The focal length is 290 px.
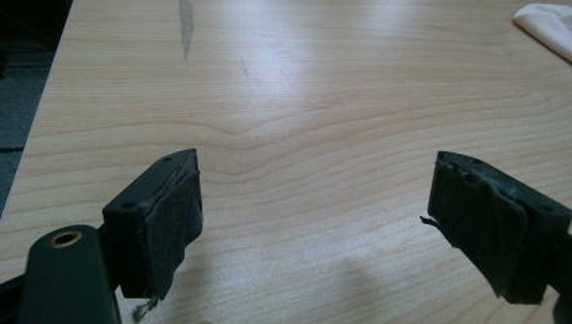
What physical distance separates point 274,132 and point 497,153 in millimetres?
129

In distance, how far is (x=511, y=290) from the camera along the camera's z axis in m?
0.068

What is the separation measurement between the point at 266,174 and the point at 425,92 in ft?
0.424

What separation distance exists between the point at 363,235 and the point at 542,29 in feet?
0.969

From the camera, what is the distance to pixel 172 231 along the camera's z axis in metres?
0.075

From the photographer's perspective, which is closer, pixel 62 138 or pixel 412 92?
pixel 62 138

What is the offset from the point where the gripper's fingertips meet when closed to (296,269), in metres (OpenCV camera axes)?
(-0.006, 0.033, -0.002)

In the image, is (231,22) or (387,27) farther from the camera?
(387,27)

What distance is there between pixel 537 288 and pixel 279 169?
9.7 cm

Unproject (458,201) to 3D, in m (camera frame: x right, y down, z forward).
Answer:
(0.049, 0.011, 0.083)

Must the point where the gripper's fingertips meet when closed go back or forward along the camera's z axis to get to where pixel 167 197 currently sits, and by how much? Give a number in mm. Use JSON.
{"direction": "back", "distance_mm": 41}

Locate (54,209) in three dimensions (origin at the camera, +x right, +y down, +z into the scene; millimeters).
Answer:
(-89, 18, 111)

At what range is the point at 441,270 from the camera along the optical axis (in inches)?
4.70

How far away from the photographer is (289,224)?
0.401 feet

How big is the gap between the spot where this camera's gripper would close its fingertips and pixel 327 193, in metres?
0.024

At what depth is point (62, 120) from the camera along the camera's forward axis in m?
0.137

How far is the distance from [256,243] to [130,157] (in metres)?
0.069

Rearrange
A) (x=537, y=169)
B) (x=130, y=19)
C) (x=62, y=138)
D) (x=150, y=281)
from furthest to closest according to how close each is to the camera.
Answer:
(x=130, y=19), (x=537, y=169), (x=62, y=138), (x=150, y=281)

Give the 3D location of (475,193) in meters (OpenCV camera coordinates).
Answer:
(0.050, 0.008, 0.077)

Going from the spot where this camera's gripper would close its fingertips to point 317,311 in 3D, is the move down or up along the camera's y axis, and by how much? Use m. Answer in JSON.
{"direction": "down", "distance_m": 0.045}

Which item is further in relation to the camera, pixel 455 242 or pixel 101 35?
pixel 101 35

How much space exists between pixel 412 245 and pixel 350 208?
30 mm

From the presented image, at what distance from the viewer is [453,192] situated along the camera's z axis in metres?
0.084

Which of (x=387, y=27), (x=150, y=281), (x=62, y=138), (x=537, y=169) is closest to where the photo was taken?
(x=150, y=281)

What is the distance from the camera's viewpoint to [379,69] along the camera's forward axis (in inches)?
8.00

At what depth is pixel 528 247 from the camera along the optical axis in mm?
63

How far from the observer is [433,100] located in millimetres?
191
